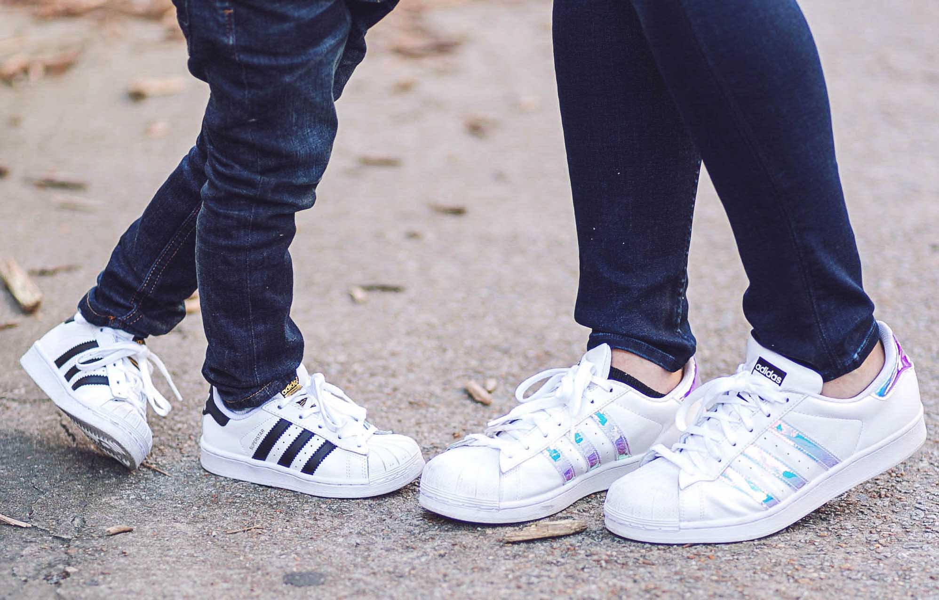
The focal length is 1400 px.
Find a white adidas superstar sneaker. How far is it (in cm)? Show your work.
Pixel: (767, 450)
Edges: (607, 517), (917, 388)
Apparent span = sqrt((917 - 607)**2 + (517 - 388)**2) = 336 px
Physical span ~ 25.2 cm
Distance from the camera = focal length * physical span / apparent span = 1400 * 25.2 / 336 = 105.0 cm
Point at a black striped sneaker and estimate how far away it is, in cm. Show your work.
Pixel: (308, 444)
Edges: (203, 427), (423, 461)
Apparent span = sqrt((423 - 203)**2 + (461 - 427)**2) = 223 px
Physical span ~ 18.2 cm
Distance from the camera = focal length * physical span / apparent span = 1400 * 18.2 / 223 = 114.3 cm
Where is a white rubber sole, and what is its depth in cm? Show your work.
Pixel: (790, 504)
Edges: (621, 535), (925, 439)
Apparent span = sqrt((925 - 621)**2 + (535 - 439)**2) = 319 px
Physical span ~ 24.0 cm
Distance from the camera = focal length * physical span / apparent span = 1400 * 24.0 / 319 = 105.3 cm
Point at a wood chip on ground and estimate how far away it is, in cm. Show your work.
Pixel: (545, 531)
Edges: (502, 538), (586, 524)
Apparent span = sqrt((586 - 502)**2 + (538 - 524)**2) = 85 px
Physical span ~ 6.5 cm
Distance from the camera = focal length * physical span / apparent span = 1400 * 6.5 / 85 = 107.1 cm
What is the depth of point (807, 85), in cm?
98.1
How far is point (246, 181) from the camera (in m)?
1.038
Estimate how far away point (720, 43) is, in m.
0.965
